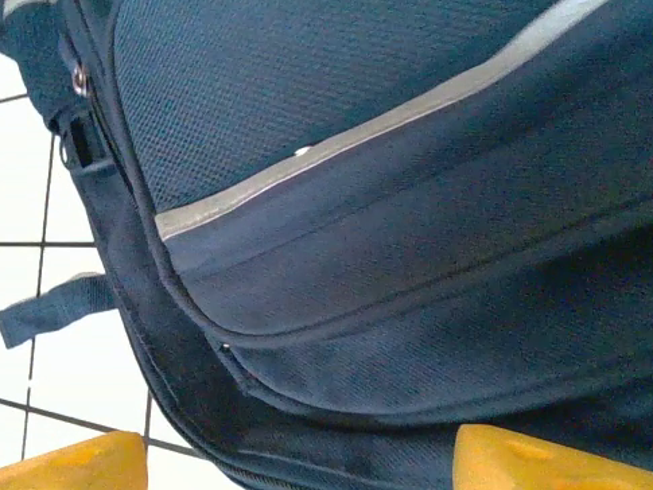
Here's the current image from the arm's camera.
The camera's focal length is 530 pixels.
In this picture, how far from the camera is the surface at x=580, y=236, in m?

0.126 m

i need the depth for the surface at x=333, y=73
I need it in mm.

159 mm

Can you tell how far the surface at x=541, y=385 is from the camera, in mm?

131 mm

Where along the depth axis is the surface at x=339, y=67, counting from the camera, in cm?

15.8 cm

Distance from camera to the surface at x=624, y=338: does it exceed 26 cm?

No

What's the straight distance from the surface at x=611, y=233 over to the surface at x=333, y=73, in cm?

8.6 cm

